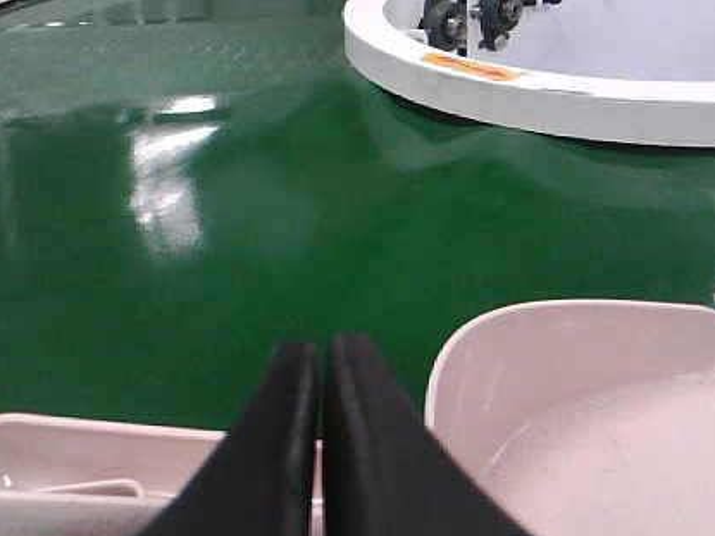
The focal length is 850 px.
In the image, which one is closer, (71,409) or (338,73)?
(71,409)

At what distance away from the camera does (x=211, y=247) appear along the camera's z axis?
0.493 metres

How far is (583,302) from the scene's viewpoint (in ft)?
1.116

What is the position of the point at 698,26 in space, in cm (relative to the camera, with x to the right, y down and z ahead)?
(42.6, -30.3, 106.8)

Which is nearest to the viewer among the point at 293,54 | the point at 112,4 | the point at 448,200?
the point at 448,200

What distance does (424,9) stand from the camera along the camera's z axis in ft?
3.063

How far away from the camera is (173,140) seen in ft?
2.085

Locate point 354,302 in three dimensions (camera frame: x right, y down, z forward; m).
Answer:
(-0.002, 0.017, 0.436)

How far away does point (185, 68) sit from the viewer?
0.796m

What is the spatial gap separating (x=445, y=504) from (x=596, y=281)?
383mm

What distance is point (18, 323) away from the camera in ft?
1.414

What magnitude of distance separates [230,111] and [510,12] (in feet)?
1.589

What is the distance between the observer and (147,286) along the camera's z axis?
0.457m

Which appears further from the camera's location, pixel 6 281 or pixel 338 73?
pixel 338 73

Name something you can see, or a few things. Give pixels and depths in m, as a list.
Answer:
- dustpan (652, 461): 0.330 m

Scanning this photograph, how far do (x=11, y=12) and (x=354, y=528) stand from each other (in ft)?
3.645

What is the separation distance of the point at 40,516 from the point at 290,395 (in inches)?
6.20

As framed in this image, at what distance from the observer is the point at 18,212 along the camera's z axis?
54.2cm
